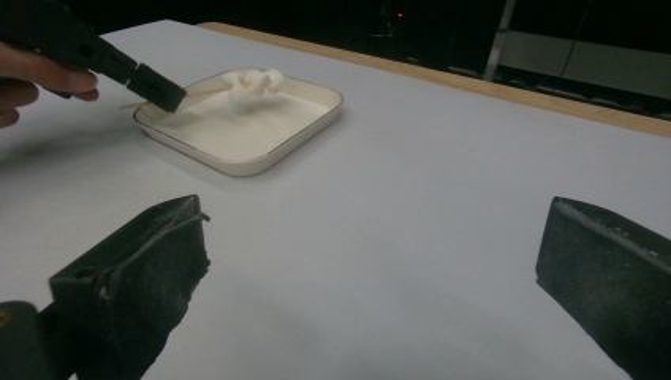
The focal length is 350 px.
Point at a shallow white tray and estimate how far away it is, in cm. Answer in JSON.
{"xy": [238, 135], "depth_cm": 30.7}
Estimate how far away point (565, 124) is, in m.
0.330
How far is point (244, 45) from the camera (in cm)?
51.3
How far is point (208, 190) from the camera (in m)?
0.250
